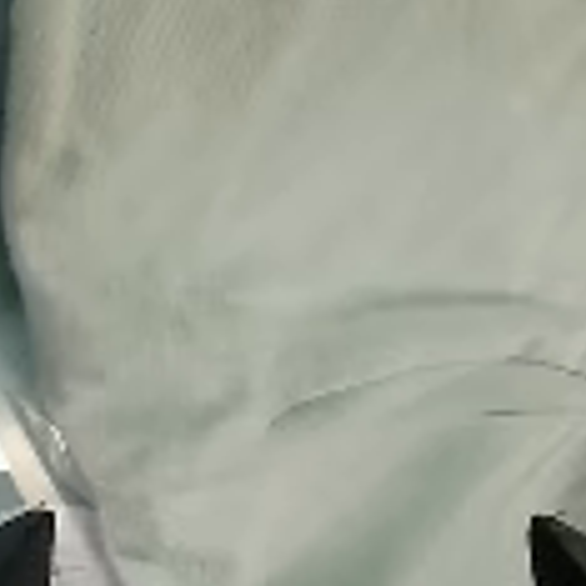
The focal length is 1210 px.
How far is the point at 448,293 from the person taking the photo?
0.883 feet

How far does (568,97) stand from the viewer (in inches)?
10.25

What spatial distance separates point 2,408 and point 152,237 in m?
0.038

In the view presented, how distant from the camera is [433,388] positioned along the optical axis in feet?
0.935

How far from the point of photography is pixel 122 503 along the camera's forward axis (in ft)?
0.755

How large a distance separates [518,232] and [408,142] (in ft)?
0.167

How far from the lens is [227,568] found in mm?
265

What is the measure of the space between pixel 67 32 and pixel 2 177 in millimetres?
23

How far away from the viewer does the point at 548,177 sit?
0.271 metres

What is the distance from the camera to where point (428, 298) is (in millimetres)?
265

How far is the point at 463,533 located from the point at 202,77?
18.1 cm

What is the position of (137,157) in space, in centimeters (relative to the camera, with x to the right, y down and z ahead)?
(-2.5, -2.1, 19.4)

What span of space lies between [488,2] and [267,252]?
0.206 feet

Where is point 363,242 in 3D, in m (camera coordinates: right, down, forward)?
(0.014, -0.010, 0.241)

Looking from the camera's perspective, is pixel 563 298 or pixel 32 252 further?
pixel 563 298

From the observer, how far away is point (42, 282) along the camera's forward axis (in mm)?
191

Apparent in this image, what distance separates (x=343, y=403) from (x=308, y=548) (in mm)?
42

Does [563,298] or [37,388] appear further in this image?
[563,298]

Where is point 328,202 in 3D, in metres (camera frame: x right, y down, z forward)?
(0.007, -0.017, 0.229)

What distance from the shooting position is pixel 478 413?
304 millimetres
